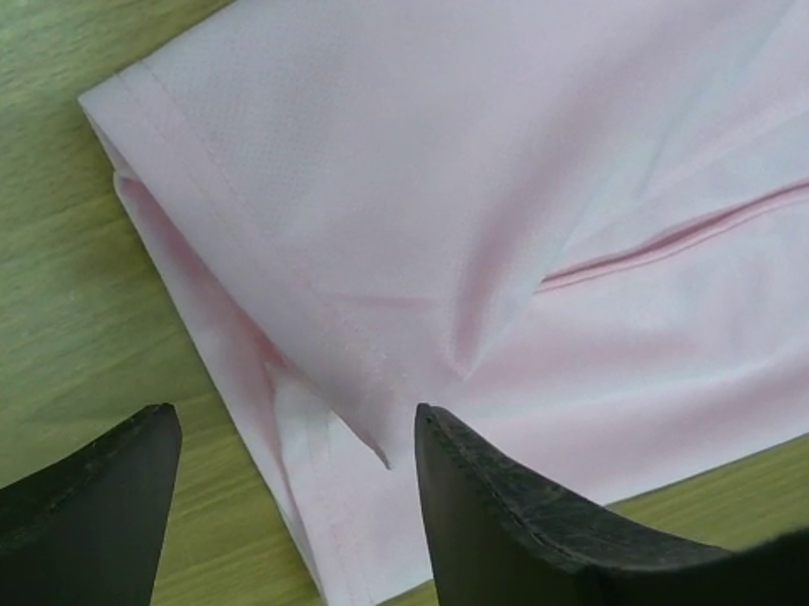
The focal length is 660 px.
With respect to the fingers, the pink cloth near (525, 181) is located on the right.
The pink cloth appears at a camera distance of nineteen centimetres.
